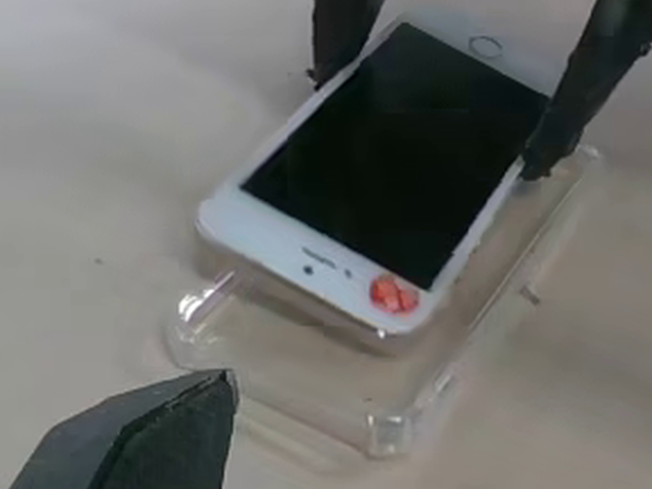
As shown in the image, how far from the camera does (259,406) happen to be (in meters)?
0.174

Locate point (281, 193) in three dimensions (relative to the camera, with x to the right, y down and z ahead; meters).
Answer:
(-0.010, -0.011, 0.215)

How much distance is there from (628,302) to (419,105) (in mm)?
79

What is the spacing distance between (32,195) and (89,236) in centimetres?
2.0

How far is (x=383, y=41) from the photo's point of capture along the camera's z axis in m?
0.264

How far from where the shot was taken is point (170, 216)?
0.214m

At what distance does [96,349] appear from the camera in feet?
0.599

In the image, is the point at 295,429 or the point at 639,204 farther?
the point at 639,204

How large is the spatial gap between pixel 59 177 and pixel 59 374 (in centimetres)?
6.1

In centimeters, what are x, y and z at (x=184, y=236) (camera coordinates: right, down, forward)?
(-3.1, -0.1, 20.9)

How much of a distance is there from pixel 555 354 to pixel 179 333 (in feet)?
0.259

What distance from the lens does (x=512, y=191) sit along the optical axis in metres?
0.224

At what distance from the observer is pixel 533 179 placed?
0.236 m

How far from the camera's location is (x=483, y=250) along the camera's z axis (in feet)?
0.709

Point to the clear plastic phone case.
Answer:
[352, 404]

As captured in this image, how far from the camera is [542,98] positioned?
250 millimetres
